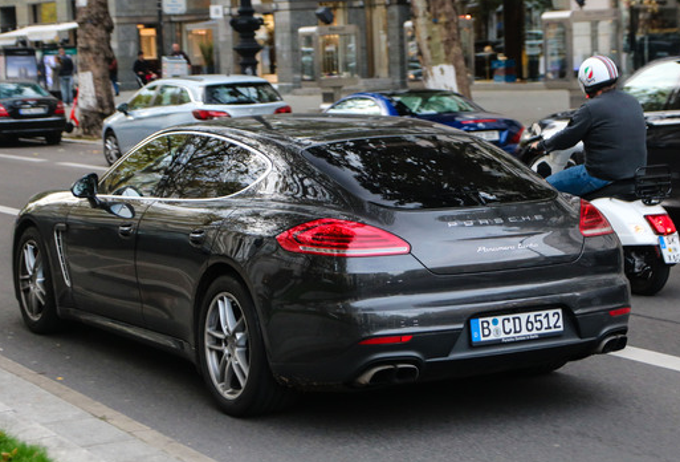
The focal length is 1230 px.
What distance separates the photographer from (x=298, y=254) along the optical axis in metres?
5.39

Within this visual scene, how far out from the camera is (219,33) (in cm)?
4573

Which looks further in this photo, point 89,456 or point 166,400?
point 166,400

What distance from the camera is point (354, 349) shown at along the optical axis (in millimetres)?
5238

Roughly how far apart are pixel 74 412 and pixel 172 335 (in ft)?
2.89

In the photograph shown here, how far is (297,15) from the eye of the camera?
4213 cm

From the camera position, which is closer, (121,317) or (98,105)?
(121,317)

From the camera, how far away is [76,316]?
7492 mm

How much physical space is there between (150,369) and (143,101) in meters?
14.6

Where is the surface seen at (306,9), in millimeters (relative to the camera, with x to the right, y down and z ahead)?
(-1136, -7561, 42182)

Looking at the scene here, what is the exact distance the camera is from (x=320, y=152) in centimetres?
592

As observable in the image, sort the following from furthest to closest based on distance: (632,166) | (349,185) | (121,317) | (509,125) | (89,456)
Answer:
(509,125), (632,166), (121,317), (349,185), (89,456)

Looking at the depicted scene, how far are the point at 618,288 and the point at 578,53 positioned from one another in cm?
1816

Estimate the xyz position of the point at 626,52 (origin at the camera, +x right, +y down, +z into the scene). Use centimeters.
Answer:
(708, -441, 3030)

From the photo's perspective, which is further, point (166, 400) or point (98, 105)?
point (98, 105)

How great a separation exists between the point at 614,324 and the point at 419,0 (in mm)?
15926

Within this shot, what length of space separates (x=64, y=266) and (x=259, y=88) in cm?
1249

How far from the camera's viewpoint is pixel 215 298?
5890 millimetres

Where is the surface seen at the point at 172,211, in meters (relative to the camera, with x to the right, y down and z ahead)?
(-0.86, -0.10, 6.34)

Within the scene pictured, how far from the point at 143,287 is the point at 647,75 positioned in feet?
22.6

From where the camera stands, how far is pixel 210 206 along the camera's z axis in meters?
6.10

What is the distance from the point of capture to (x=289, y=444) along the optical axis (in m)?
5.47

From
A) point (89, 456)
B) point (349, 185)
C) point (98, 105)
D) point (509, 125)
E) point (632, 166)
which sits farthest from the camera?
point (98, 105)
